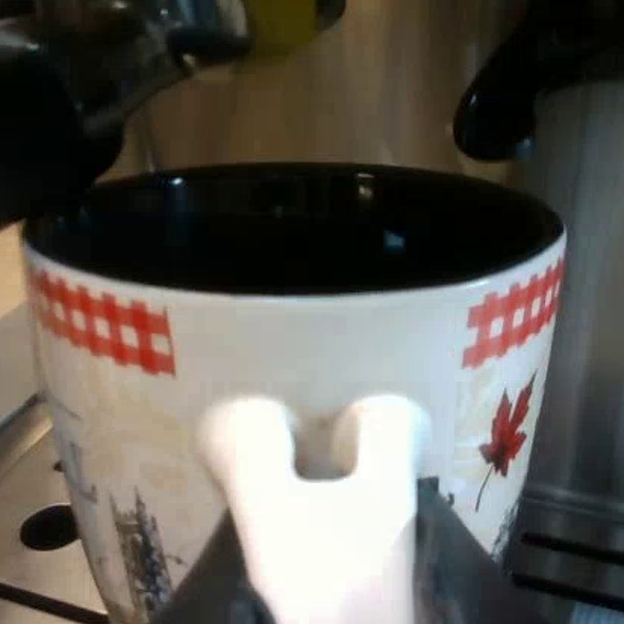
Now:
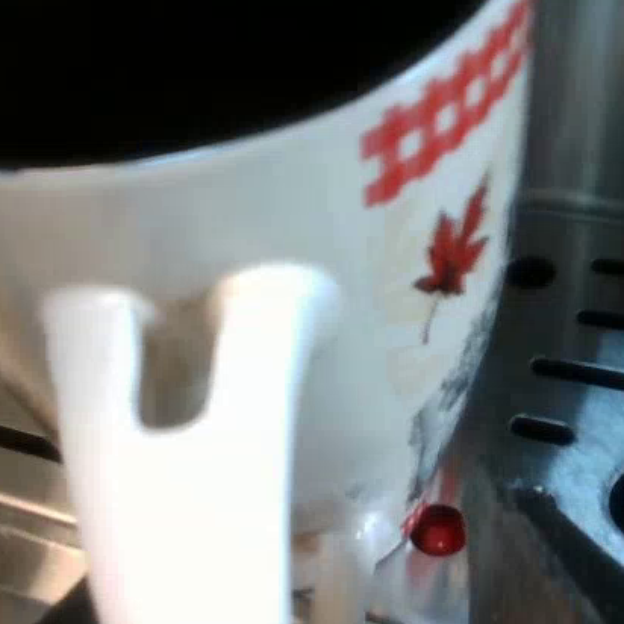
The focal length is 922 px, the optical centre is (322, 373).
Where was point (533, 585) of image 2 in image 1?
out of view
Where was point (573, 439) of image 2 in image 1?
out of view
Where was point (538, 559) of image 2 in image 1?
out of view
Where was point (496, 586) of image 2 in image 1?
out of view
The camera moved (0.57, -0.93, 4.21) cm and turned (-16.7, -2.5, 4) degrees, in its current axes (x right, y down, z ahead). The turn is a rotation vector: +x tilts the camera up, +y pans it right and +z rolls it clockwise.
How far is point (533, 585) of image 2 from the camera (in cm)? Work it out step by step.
Same point in image 1: out of view, so can't triangulate
Depth by eye ~ 11.1 cm
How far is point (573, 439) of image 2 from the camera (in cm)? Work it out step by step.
Same point in image 1: out of view, so can't triangulate
Depth by eye ~ 18.4 cm
